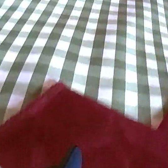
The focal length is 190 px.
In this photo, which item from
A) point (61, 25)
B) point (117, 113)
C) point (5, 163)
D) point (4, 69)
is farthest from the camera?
point (61, 25)

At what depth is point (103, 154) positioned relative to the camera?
5.68 inches

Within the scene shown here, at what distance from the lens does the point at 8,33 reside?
233 mm

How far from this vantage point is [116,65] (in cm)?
22.1

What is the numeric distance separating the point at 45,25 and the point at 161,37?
16.8 centimetres

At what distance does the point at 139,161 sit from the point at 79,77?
0.339 ft

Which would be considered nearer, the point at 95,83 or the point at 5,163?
the point at 5,163

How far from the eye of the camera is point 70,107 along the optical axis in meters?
0.171

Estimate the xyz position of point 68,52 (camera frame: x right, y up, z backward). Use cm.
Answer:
(-1.9, 3.5, -22.3)

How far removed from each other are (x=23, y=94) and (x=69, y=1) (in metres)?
0.185

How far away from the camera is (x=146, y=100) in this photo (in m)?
0.196

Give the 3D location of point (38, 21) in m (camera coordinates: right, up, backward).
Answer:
(-0.066, 0.084, -0.254)

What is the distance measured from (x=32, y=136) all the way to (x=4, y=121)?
0.031 m

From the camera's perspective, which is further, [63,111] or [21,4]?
[21,4]

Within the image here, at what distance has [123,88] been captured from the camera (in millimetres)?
202

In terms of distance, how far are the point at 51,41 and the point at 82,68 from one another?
0.055 m

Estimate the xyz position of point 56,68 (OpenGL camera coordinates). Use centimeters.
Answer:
(-3.0, 1.6, -20.6)

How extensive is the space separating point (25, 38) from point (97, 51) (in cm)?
9.1

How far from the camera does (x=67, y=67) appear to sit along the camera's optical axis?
0.208 metres

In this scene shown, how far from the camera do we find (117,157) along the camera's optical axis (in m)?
0.142

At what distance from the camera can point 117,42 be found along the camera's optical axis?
24.7 cm

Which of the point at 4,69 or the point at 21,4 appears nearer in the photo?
the point at 4,69

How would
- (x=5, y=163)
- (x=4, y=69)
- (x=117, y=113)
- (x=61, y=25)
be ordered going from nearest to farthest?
(x=5, y=163)
(x=117, y=113)
(x=4, y=69)
(x=61, y=25)
